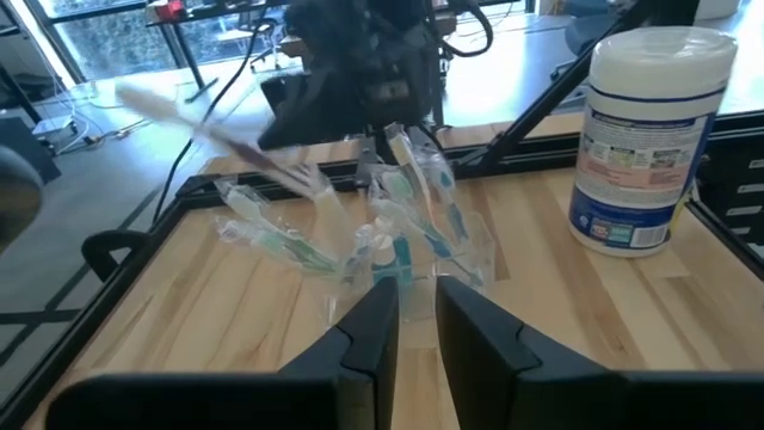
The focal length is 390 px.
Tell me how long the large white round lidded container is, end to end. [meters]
about 0.225 m
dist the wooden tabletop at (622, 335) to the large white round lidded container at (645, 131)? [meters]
about 0.183 m
